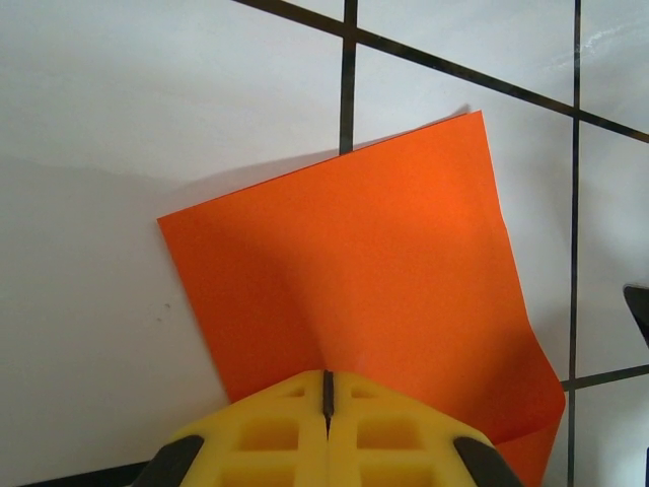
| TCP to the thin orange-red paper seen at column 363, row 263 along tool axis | 1.9 centimeters |
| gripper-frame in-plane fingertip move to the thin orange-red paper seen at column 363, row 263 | right by 0.9 centimeters, up by 2.4 centimeters |
